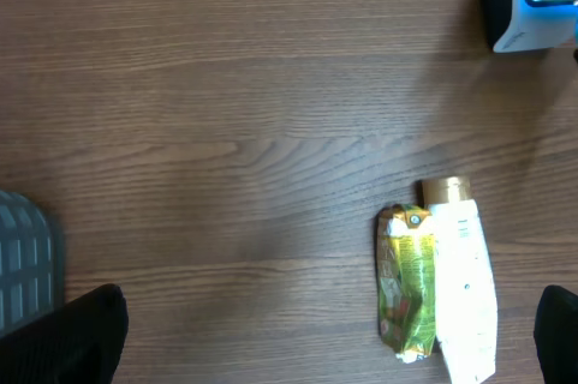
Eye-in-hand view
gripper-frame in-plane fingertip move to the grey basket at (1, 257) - left 9.2 inches, then down 4.3 inches
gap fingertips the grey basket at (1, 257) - 11.8 inches
